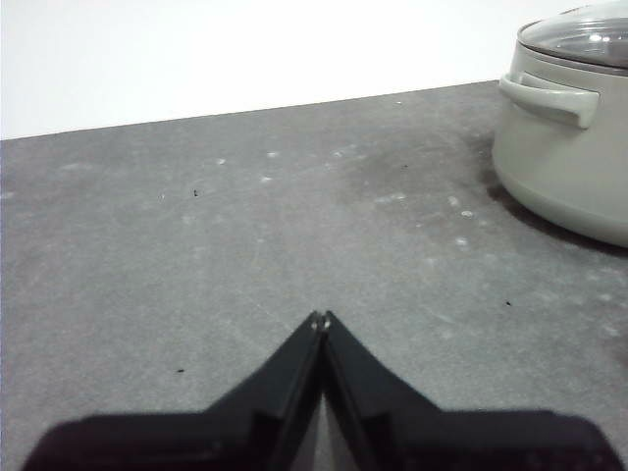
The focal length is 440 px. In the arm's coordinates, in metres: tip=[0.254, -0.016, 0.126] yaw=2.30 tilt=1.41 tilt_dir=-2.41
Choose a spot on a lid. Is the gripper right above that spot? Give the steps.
Lid: at (590, 34)
Spot straight below the gripper: below the picture
Offset right in the picture ≈ 0.252 m
Offset up in the picture ≈ 0.349 m
Picture right, in the arm's axes = (cos(yaw), sin(yaw)) = (cos(2.30), sin(2.30)) = (-0.666, 0.746)
Picture up, in the arm's axes = (-sin(yaw), cos(yaw)) = (-0.746, -0.666)
Move = offset right × picture right + offset up × picture up = 0.252 × (-0.666, 0.746) + 0.349 × (-0.746, -0.666) = (-0.428, -0.044) m
New position = tip + move = (0.254, -0.016) + (-0.428, -0.044) = (-0.174, -0.060) m
Distance to move = √((-0.428)² + (-0.044)²) = 0.430 m
Lined up (within 0.02 m)? 0.430 ≥ 0.02, so no
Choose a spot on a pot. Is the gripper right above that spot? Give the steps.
Pot: at (561, 132)
Spot straight below the gripper: below the picture
Offset right in the picture ≈ 0.171 m
Offset up in the picture ≈ 0.212 m
Picture right, in the arm's axes = (cos(yaw), sin(yaw)) = (cos(2.30), sin(2.30)) = (-0.666, 0.746)
Picture up, in the arm's axes = (-sin(yaw), cos(yaw)) = (-0.746, -0.666)
Move = offset right × picture right + offset up × picture up = 0.171 × (-0.666, 0.746) + 0.212 × (-0.746, -0.666) = (-0.272, -0.014) m
New position = tip + move = (0.254, -0.016) + (-0.272, -0.014) = (-0.018, -0.030) m
Distance to move = √((-0.272)² + (-0.014)²) = 0.272 m
Lined up (within 0.02 m)? 0.272 ≥ 0.02, so no
